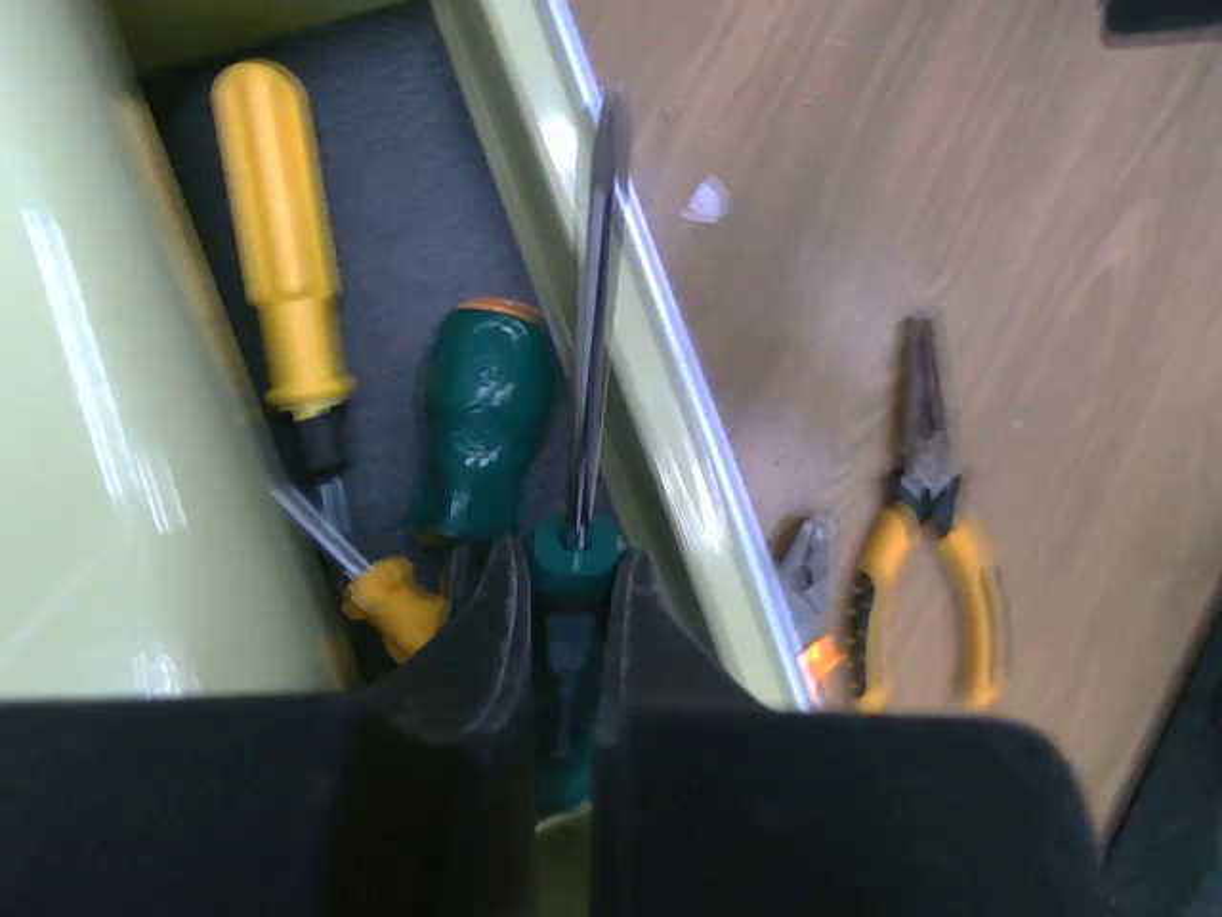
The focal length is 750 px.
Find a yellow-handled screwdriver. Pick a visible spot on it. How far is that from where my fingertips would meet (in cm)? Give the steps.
Where the fingertips would meet: at (583, 562), depth ~ 14.9 cm
Yellow-handled screwdriver: at (260, 106), depth ~ 17.6 cm
Ahead = object depth - fingertip depth = 17.6 - 14.9 = 2.7 cm
Right of the fingertips ~ -7.8 cm
Down from the fingertips ~ -10.5 cm
Distance = sqrt(ahead**2 + right**2 + down**2) = sqrt(2.7**2 + (-7.8)**2 + (-10.5)**2) = 13.4 cm
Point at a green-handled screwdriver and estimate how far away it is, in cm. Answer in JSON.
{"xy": [575, 553], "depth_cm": 12.9}
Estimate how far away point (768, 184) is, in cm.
30.3
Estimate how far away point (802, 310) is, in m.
0.31
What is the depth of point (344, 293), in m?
0.20
